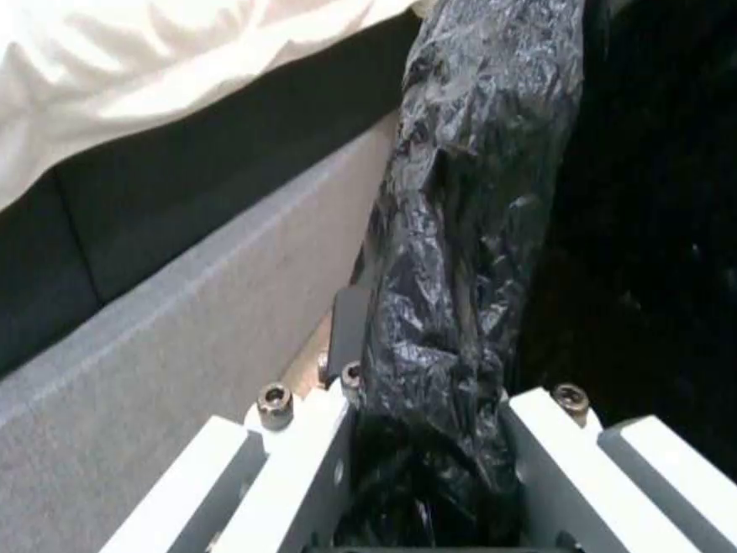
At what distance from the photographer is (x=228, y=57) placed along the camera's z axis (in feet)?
1.188

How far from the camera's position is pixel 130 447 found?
1.225ft

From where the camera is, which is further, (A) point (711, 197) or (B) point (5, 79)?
(B) point (5, 79)

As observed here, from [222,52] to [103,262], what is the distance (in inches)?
6.68

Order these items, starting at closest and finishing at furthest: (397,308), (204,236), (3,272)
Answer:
(397,308), (3,272), (204,236)

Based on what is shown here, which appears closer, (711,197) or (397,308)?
(397,308)

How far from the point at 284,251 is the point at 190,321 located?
148 millimetres

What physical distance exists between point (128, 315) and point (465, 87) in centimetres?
36.0

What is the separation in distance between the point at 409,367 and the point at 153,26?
0.997ft

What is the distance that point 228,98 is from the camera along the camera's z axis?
406 millimetres

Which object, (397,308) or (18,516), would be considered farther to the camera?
(18,516)

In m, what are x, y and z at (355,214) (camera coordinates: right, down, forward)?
(-0.023, -0.078, 0.688)

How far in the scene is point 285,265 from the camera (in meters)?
0.528

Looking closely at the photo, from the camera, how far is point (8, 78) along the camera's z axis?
0.229m

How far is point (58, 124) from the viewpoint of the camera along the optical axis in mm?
269

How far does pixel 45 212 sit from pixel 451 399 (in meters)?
0.331

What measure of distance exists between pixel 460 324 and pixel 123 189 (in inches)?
13.51

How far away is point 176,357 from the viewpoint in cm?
40.0

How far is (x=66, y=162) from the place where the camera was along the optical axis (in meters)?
0.297

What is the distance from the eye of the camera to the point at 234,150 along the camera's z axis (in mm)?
437

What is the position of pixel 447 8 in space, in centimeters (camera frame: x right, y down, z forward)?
(2.3, -5.8, 11.8)

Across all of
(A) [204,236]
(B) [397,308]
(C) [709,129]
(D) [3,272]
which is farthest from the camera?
(A) [204,236]

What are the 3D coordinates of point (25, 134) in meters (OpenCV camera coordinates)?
(-0.218, -0.067, 0.253)
